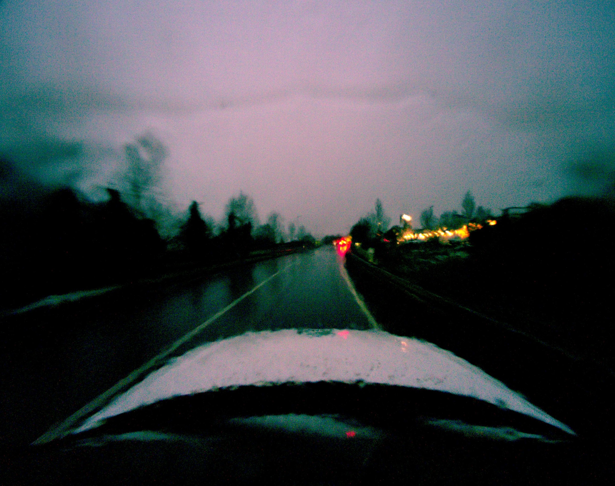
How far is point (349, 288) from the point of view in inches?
307

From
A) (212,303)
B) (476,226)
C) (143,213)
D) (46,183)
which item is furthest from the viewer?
(476,226)

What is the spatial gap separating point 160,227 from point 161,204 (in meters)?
1.43

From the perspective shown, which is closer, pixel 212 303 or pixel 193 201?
pixel 212 303

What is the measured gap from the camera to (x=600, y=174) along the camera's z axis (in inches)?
318

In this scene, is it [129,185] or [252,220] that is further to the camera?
[252,220]

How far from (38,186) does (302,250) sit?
39.6m

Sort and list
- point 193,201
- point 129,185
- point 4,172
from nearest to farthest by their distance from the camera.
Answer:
point 129,185
point 4,172
point 193,201

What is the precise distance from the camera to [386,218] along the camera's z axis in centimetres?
2429

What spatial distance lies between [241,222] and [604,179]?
26.3 m

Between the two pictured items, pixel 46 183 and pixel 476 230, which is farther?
pixel 476 230

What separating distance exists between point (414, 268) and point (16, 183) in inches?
1362

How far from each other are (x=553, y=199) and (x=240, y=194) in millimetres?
25809

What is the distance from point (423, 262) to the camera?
1891 cm

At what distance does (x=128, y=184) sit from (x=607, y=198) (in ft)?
62.8

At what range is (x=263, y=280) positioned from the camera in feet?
31.6

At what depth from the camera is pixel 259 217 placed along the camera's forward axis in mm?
27635

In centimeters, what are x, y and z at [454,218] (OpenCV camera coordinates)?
(2424, -389, 3910)

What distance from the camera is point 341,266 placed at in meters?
14.1

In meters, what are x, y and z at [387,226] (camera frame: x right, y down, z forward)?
(7.97, -1.61, 24.25)

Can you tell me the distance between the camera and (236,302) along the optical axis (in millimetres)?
6052

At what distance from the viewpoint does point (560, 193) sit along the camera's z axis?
382 inches

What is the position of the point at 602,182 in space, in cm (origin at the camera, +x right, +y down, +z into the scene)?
(1005, -201, 795)
